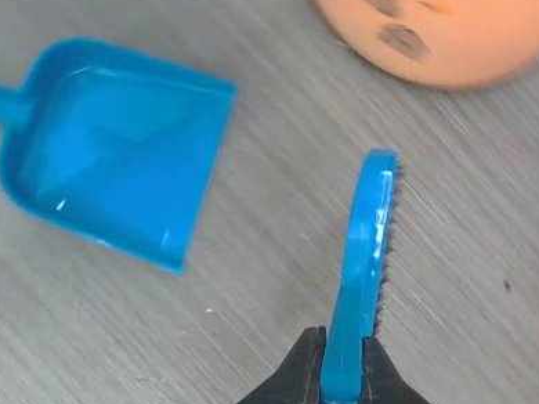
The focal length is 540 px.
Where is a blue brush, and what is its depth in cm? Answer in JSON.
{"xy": [355, 313], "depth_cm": 13.8}
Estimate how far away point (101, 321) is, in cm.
32.1
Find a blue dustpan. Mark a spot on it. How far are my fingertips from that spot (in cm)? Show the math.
Where the fingertips would meet: pixel (340, 343), depth ≈ 14.9 cm
Blue dustpan: pixel (114, 129), depth ≈ 33.9 cm
Ahead = object depth - fingertip depth = 33.9 - 14.9 = 19.0 cm
Right of the fingertips ≈ -14.6 cm
Down from the fingertips ≈ -11.1 cm
Straight-line distance = √(ahead² + right² + down²) = √(19.0² + (-14.6)² + (-11.1)²) = 26.4 cm
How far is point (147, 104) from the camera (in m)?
0.346
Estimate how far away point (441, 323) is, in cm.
37.0
